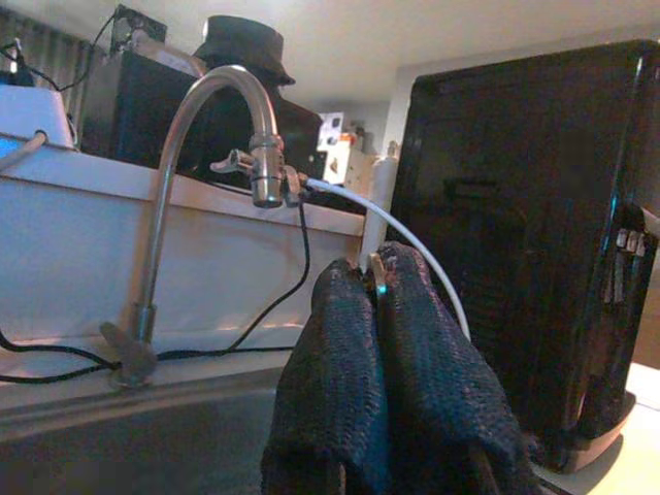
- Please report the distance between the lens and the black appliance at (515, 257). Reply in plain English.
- The black appliance at (515, 257) has a depth from the camera of 18.0 inches.
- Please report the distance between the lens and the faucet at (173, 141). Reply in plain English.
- The faucet at (173, 141) has a depth from the camera of 16.2 inches.
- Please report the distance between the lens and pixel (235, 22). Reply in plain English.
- Pixel (235, 22) has a depth from the camera of 24.6 inches.
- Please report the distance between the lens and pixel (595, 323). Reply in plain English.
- Pixel (595, 323) has a depth from the camera of 16.7 inches.
